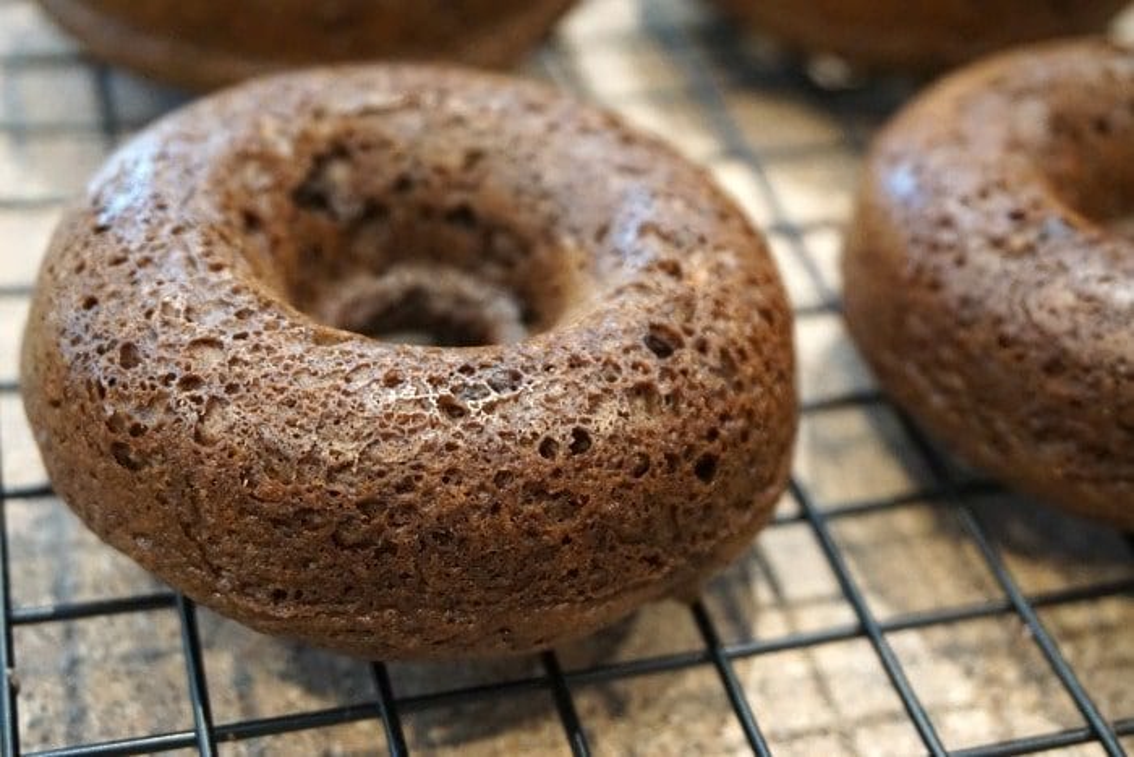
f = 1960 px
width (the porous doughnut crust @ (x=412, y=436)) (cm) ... 7.9
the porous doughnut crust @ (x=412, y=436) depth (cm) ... 19.2
